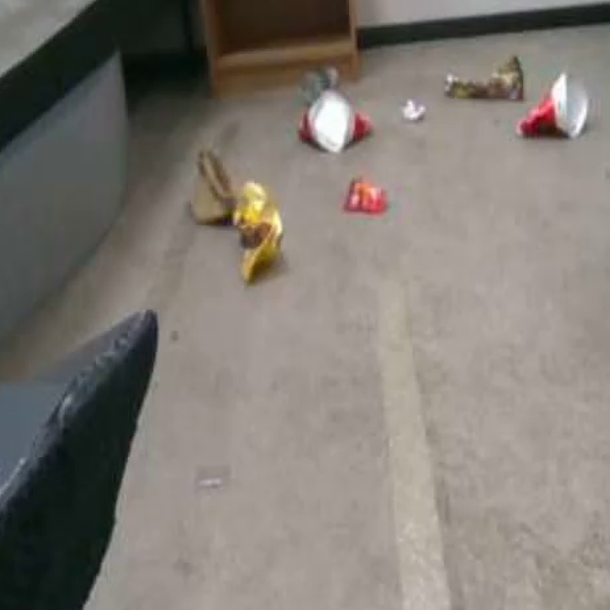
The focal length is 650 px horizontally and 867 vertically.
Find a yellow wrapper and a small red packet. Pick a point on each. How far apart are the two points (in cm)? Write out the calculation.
Yellow wrapper: pixel (258, 223), depth ~ 97.5 cm
Small red packet: pixel (364, 196), depth ~ 106.8 cm
Offset across the image ~ 16.7 cm
Depth offset = 106.8 - 97.5 = 9.3 cm
Straight-line distance = sqrt(offset across the image**2 + depth offset**2) = sqrt(16.7**2 + 9.3**2) = 19.1 cm
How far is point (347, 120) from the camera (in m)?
1.281
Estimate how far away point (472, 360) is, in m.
0.736
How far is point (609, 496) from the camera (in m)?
0.550
